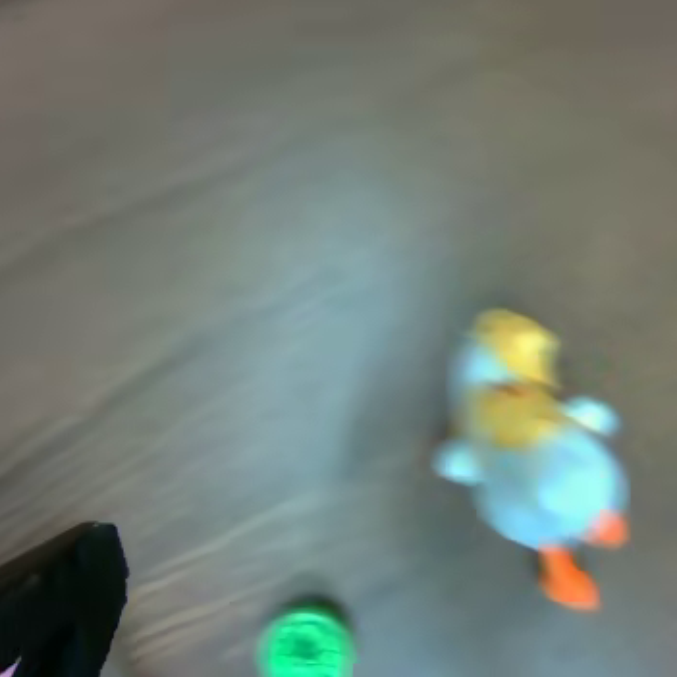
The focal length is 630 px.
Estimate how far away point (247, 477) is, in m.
0.393
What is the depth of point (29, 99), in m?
0.400
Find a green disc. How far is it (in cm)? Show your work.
Position in the image: (305, 650)
Edge pixels: (261, 643), (352, 643)
Size in the image = 352 − 261 = 91 px
Real size ≈ 5.3 cm
Distance from the camera = focal length × real size ÷ size in the image = 630 × 5.3 ÷ 91 = 36.7 cm
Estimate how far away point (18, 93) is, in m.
0.400
